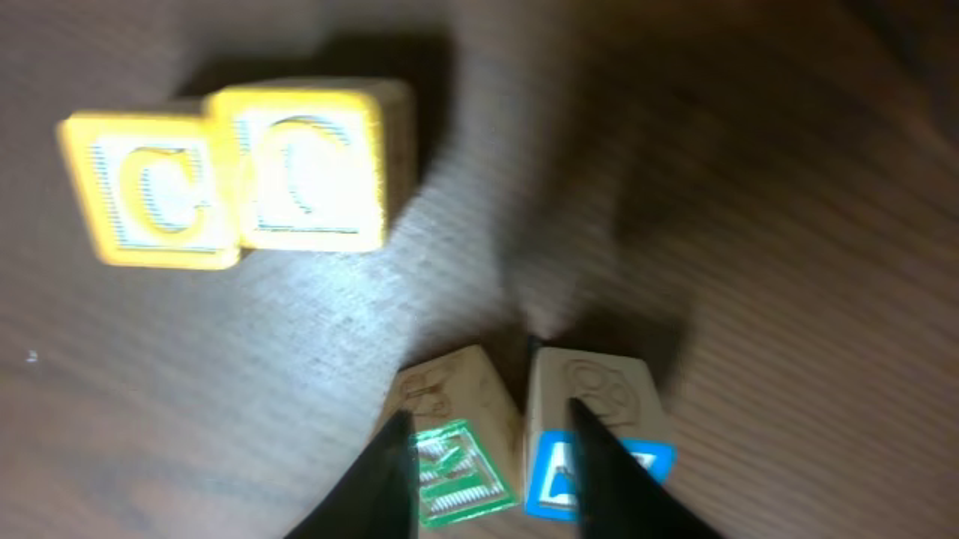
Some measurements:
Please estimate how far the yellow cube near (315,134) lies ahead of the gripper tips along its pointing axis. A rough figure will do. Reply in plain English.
The forward distance from the fingertips along the approach axis to the yellow cube near (315,134) is 16 mm.
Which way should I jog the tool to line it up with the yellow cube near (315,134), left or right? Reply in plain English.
The lateral correction needed for the yellow cube near (315,134) is to the left.
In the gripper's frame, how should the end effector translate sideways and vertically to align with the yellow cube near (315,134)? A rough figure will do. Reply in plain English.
The in-plane displacement from the gripper axis to the yellow cube near (315,134) amounts to 28 mm to the left and 57 mm up.
